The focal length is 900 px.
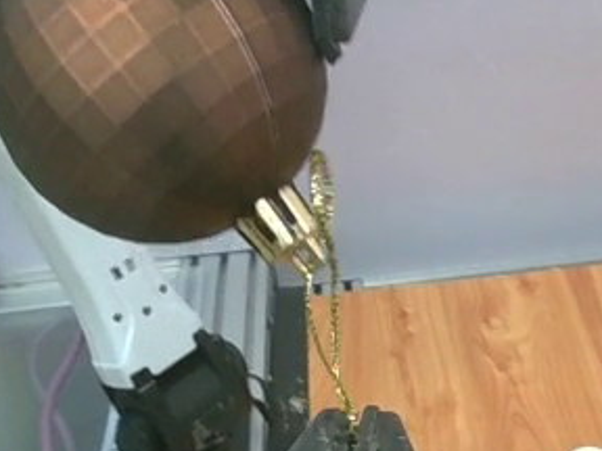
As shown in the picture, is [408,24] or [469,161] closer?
[408,24]

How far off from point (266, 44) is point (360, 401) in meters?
0.63

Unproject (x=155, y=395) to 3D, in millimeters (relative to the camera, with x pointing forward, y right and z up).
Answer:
(560, -89, -107)

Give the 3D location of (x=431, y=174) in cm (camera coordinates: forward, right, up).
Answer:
(86.9, 12.8, 4.8)

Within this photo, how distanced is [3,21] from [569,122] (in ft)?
2.54

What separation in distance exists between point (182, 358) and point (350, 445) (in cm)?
46.3

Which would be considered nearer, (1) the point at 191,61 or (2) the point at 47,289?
(1) the point at 191,61

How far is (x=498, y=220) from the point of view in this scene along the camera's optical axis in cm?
89.6

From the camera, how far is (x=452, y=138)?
0.85 m

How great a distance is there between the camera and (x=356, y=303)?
834 millimetres

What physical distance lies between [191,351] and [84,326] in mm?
67

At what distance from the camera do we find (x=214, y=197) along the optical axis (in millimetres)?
122

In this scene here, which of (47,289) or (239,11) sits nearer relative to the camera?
(239,11)

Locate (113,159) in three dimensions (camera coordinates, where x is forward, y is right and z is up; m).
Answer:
(0.118, -0.023, 0.008)

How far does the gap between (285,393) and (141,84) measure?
0.66 meters

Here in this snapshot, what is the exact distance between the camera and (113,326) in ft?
1.81

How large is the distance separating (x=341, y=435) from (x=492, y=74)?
72.5 centimetres

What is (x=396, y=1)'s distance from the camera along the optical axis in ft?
2.56

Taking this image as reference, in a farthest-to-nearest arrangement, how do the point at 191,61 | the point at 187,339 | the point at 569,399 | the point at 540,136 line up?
the point at 540,136 > the point at 569,399 > the point at 187,339 > the point at 191,61

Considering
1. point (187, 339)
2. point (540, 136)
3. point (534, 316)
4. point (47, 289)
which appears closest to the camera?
point (187, 339)

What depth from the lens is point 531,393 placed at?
70.6 centimetres

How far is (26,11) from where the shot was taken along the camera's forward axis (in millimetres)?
121

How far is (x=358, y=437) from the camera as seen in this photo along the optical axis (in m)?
0.12
